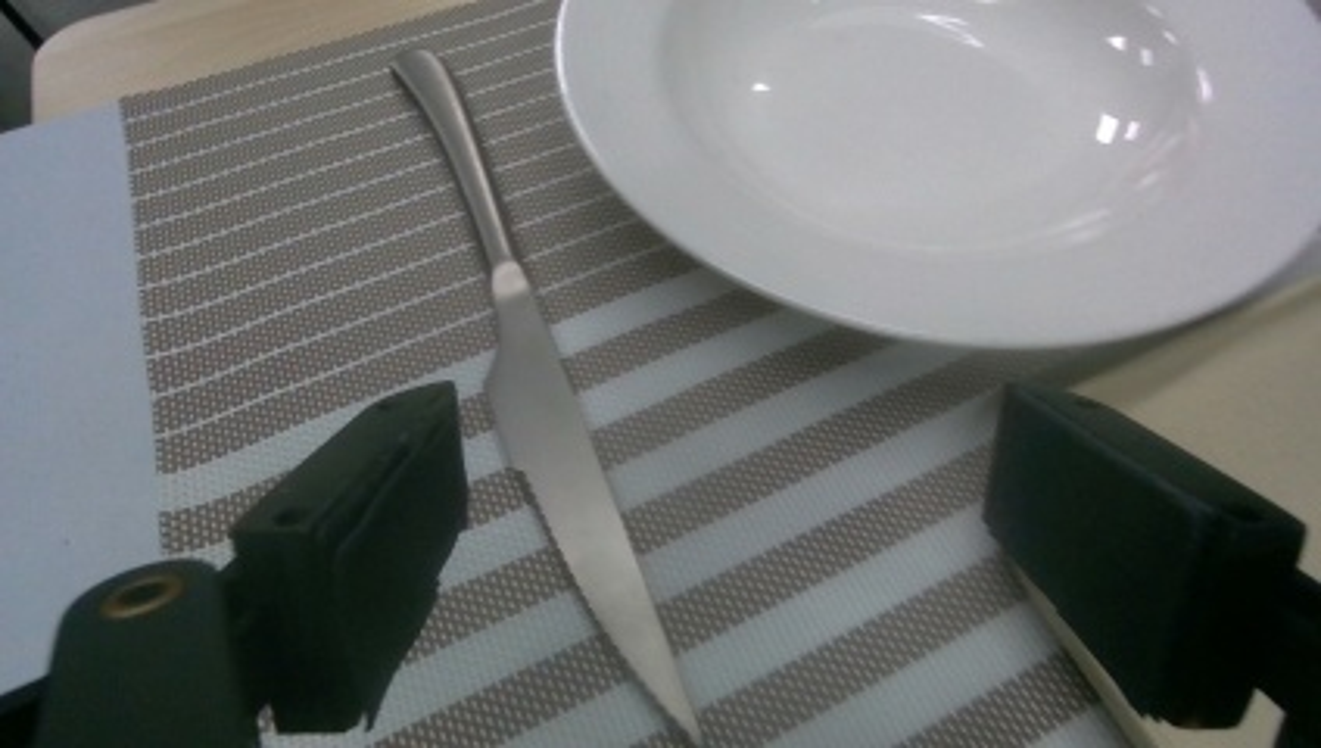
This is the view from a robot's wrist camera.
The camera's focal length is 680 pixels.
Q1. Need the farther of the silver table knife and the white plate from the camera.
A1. The white plate.

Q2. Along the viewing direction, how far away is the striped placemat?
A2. ~16.0 cm.

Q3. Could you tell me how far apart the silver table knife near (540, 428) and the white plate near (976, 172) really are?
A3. ~14.8 cm.

